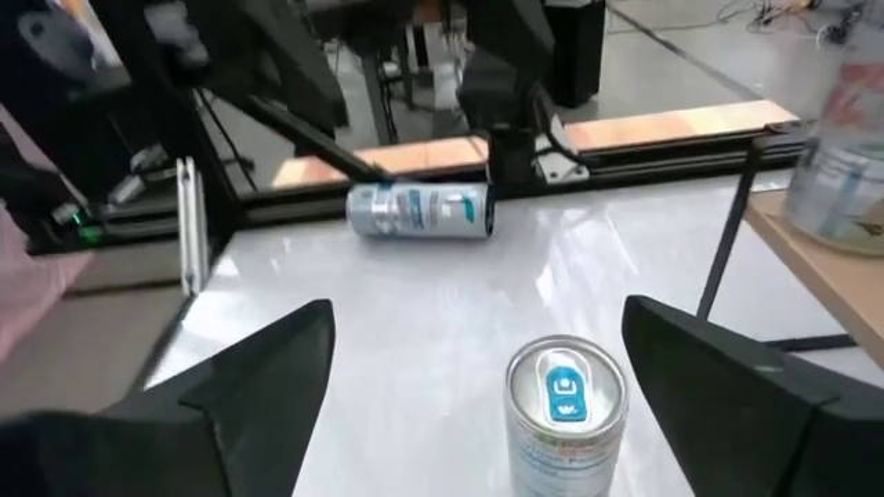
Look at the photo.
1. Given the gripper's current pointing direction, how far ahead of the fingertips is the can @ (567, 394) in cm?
Around 5.8cm.
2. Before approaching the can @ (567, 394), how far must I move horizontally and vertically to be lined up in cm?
Right: 4.3cm / down: 6.8cm.
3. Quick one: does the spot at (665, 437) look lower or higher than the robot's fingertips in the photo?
Lower.
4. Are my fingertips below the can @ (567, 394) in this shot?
No.
